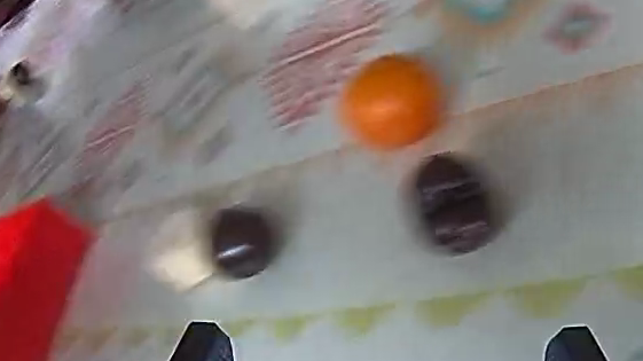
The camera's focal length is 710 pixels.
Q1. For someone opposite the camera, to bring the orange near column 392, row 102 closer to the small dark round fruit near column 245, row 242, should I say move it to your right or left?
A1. right

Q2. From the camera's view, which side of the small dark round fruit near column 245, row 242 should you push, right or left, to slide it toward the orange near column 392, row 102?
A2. left

